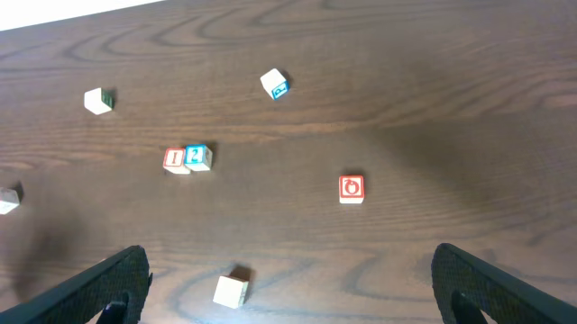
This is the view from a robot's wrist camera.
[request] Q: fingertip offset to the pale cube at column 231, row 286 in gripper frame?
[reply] Left by 0.07 metres, then down by 0.22 metres, then forward by 0.19 metres.
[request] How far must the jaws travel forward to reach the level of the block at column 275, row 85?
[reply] Approximately 0.39 metres.
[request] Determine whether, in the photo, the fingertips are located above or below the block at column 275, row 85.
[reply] Below.
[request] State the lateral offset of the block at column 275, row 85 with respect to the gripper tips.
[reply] Left by 0.02 metres.
